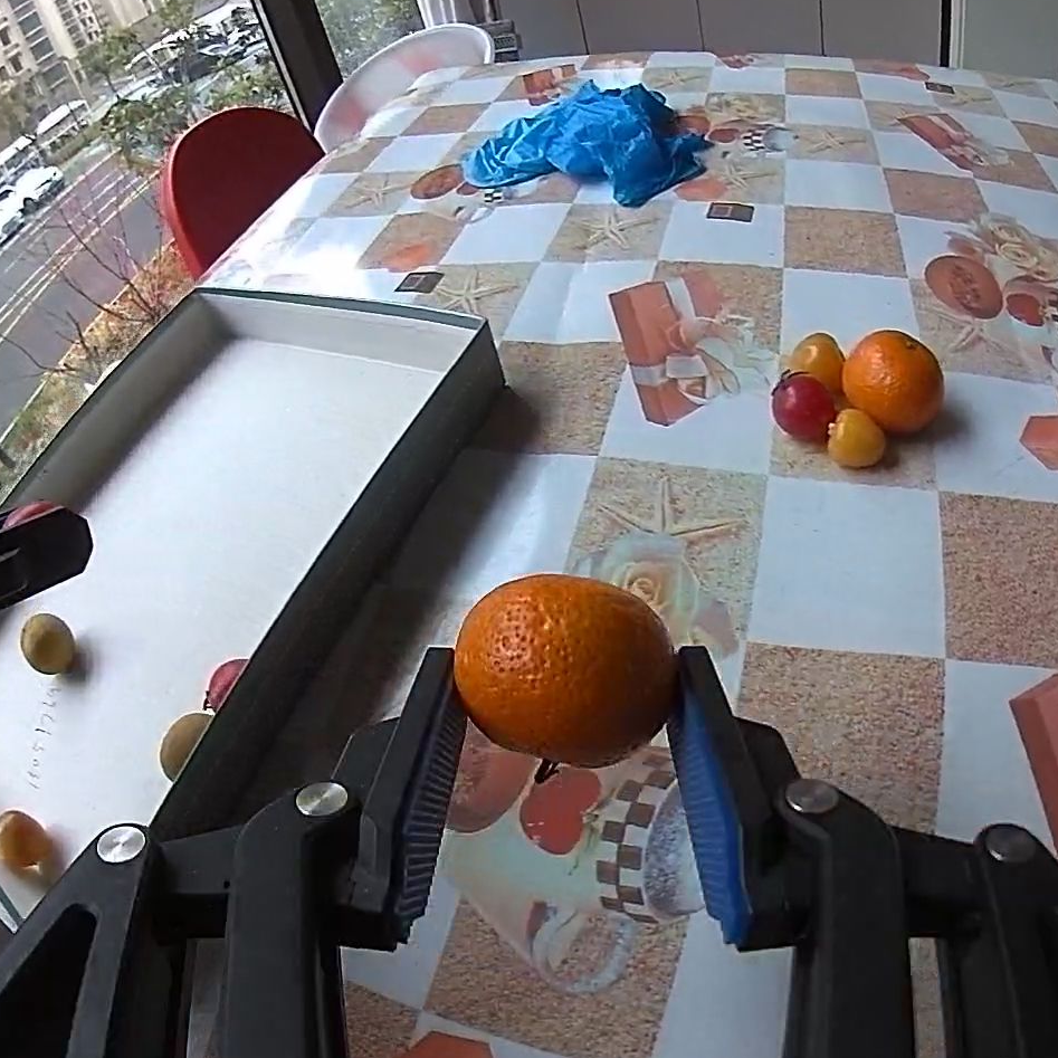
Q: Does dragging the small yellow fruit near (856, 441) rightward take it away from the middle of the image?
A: Yes.
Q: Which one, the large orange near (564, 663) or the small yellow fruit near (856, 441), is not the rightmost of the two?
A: The large orange.
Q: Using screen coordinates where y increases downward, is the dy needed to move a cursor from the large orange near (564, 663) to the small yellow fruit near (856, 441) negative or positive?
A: Negative.
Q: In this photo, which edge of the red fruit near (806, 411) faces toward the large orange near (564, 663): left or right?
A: Left.
